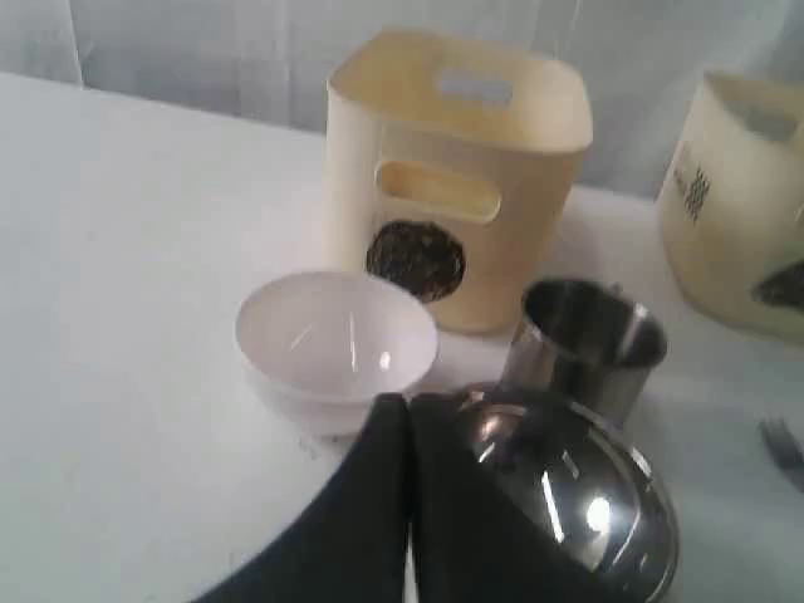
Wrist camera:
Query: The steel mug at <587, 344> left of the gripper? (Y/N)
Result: N.
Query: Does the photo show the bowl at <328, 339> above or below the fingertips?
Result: Above.
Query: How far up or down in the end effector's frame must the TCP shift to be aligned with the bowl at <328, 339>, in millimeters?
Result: Down by 101 millimeters.
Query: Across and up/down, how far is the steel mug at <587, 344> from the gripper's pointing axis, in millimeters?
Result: Right by 121 millimeters / down by 114 millimeters.
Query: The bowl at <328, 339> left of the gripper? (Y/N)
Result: Y.
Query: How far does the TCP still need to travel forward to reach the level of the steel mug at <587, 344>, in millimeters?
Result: About 262 millimeters.
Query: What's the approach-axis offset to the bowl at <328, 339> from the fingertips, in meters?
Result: About 0.245 meters.
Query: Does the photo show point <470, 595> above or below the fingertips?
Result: Below.
